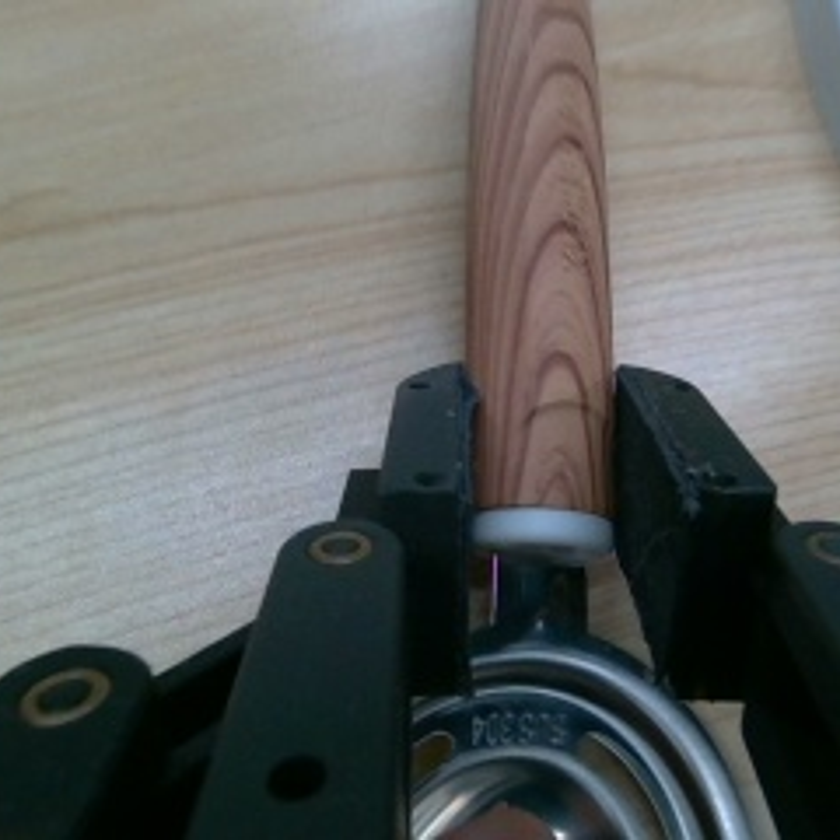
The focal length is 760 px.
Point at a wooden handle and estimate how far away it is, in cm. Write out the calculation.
Location: (540, 260)
Edge pixels: (470, 257), (607, 257)
Apparent span = 607 - 470 = 137 px
True span ≈ 1.8 cm
Distance from the camera = focal length * true span / apparent span = 760 * 1.8 / 137 = 10.0 cm
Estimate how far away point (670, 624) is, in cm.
7.6
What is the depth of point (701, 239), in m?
0.130
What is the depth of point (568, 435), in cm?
8.8
